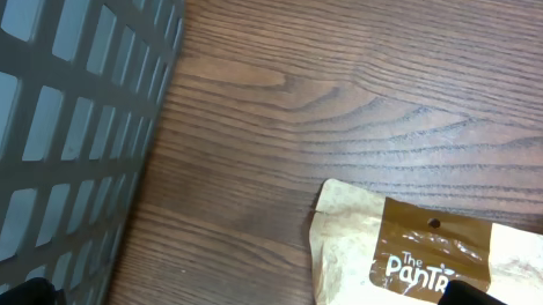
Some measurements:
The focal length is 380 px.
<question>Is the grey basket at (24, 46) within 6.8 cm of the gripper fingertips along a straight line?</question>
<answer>no</answer>
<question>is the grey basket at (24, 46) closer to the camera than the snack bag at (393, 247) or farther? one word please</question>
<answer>closer</answer>
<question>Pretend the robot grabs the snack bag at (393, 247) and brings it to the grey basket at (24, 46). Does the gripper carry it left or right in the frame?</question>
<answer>left</answer>
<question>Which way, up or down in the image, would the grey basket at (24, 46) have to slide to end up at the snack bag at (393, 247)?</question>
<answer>down</answer>
